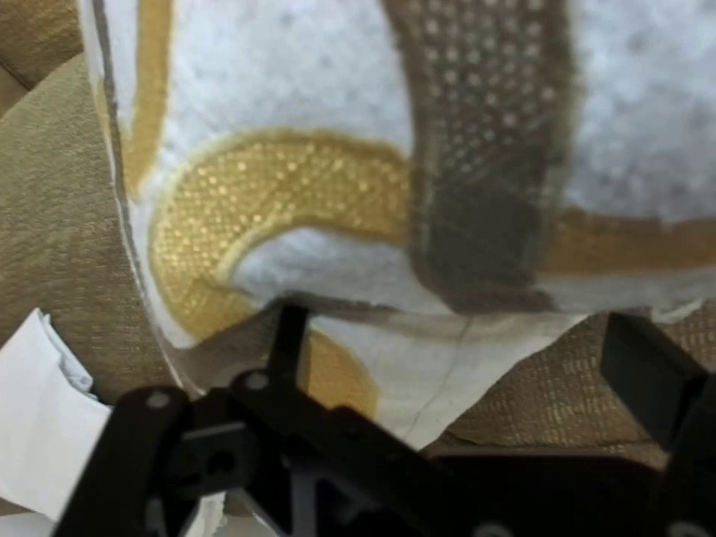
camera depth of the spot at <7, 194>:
491 mm
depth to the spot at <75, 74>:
539 mm
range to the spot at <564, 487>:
88 mm
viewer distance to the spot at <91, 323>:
381 mm
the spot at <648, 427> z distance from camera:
135 mm
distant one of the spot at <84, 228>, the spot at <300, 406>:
the spot at <84, 228>
